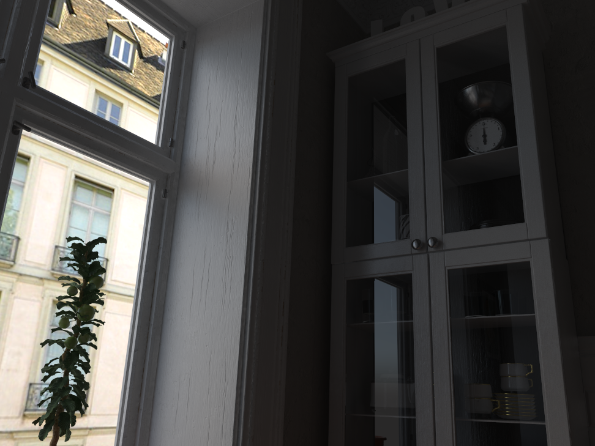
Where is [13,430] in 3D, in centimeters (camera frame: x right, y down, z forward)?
(-255, 187, 497)

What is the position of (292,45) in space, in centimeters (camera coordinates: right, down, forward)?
(-2, -72, 220)

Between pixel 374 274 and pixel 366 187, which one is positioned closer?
pixel 374 274

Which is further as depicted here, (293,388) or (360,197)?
(360,197)

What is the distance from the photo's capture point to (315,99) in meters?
2.34

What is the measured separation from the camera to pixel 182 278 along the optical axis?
6.38 ft

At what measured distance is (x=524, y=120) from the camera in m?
1.83

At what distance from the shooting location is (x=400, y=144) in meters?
2.11

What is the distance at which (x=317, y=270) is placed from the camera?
2154 millimetres

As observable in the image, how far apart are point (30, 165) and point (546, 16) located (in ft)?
16.0

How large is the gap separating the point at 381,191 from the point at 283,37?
72 cm

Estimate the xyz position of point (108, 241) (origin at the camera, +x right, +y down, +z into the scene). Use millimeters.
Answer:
(-2098, 204, 6083)

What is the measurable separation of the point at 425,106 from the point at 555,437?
122 cm

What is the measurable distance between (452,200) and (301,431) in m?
0.98

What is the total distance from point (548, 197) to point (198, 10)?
153 cm

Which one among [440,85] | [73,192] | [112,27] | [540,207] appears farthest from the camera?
[112,27]

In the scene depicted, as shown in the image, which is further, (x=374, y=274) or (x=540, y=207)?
(x=374, y=274)

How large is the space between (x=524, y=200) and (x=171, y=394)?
1.34 meters

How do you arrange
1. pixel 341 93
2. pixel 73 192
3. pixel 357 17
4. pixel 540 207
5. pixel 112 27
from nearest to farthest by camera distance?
pixel 540 207
pixel 341 93
pixel 357 17
pixel 73 192
pixel 112 27

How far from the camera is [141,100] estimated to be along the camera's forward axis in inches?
267

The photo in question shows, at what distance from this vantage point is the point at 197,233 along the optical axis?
1966mm

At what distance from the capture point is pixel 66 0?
610 cm

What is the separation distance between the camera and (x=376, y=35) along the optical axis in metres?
2.28
